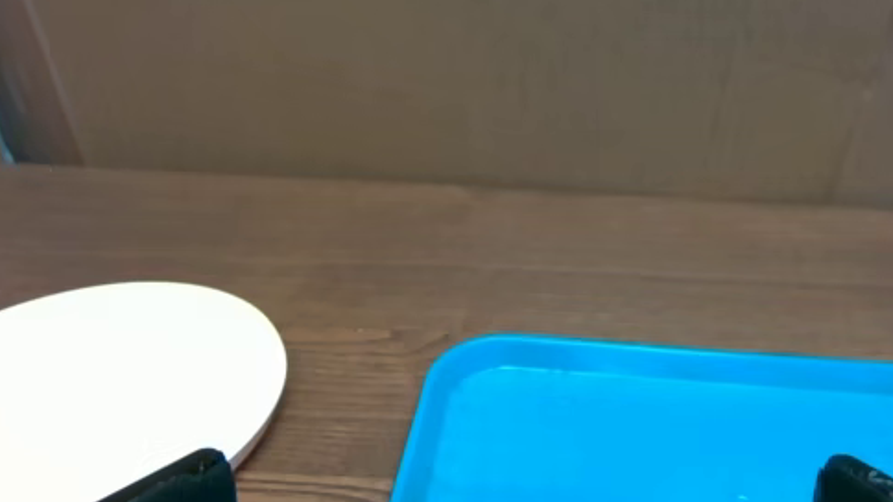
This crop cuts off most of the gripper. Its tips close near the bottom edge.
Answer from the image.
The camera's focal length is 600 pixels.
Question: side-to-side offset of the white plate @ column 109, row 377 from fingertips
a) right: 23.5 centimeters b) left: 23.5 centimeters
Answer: b

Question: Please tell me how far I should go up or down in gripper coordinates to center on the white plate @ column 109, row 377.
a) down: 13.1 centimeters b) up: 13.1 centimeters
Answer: a

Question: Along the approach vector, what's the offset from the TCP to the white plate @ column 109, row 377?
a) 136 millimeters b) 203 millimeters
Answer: b

